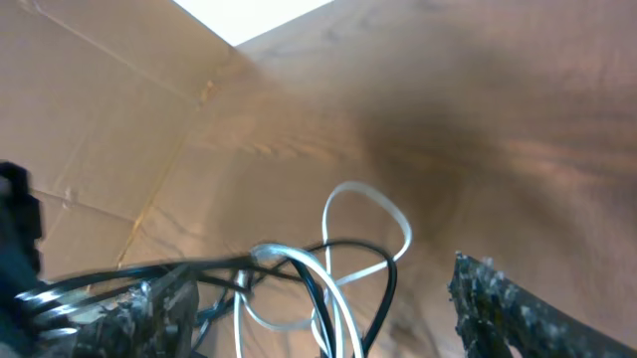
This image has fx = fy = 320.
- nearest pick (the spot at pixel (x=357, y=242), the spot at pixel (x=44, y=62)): The spot at pixel (x=357, y=242).
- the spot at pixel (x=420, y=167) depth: 13.2 inches.
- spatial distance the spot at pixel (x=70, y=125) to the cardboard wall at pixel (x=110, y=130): 3.4 inches.
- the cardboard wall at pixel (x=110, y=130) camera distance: 33.0 inches.
